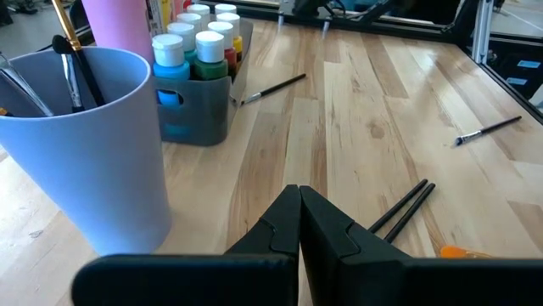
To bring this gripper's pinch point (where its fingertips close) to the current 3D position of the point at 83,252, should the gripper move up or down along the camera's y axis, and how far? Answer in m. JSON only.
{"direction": "down", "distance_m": 0.052}

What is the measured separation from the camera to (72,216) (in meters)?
0.16

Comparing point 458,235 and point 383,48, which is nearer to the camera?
point 458,235

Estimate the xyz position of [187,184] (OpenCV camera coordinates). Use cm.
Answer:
(-8.1, 2.7, 25.8)

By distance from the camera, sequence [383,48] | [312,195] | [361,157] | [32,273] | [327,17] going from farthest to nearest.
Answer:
[327,17] → [383,48] → [361,157] → [32,273] → [312,195]

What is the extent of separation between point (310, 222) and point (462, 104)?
45.4 centimetres

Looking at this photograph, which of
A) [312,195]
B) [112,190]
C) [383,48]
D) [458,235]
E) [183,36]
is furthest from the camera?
[383,48]

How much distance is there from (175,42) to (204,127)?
8.2 centimetres

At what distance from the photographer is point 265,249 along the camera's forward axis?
0.06 meters

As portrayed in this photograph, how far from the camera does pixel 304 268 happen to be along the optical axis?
0.21 meters

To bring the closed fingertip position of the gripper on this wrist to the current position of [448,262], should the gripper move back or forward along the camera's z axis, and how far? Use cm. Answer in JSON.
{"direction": "back", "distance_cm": 7.4}

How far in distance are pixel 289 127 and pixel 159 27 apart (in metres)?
0.18

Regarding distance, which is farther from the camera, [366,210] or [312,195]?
[366,210]

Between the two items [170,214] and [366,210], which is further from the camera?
[366,210]

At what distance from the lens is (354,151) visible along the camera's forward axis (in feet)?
1.03

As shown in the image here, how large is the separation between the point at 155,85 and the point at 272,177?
139mm

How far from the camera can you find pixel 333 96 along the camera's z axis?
0.41 m

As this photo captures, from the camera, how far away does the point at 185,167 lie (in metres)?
0.27

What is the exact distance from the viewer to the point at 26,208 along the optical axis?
0.23 metres

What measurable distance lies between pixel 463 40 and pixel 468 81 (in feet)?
0.68

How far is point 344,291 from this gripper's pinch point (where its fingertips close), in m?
0.06

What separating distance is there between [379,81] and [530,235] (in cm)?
29.7

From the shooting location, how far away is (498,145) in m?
0.35

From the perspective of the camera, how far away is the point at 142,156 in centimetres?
15.1

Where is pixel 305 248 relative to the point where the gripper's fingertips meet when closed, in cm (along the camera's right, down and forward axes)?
(0.0, 1.1, -2.1)

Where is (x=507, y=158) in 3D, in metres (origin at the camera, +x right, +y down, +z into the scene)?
(0.283, 0.004, 0.327)

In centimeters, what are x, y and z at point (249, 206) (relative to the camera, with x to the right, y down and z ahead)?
(-2.1, 4.6, 24.5)
